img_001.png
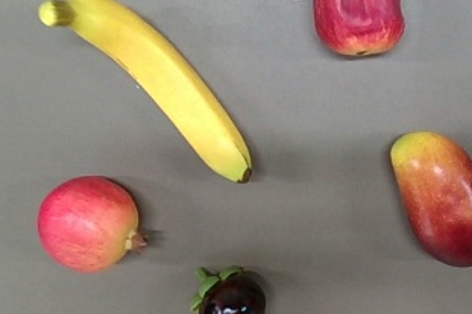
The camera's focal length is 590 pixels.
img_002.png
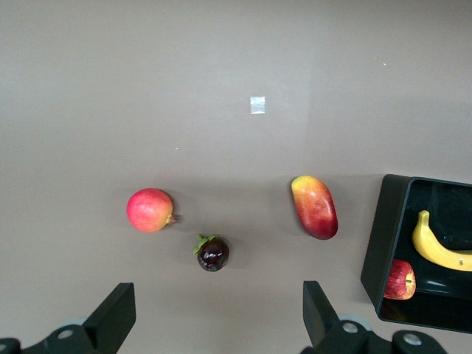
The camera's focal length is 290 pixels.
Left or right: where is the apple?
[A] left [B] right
[B]
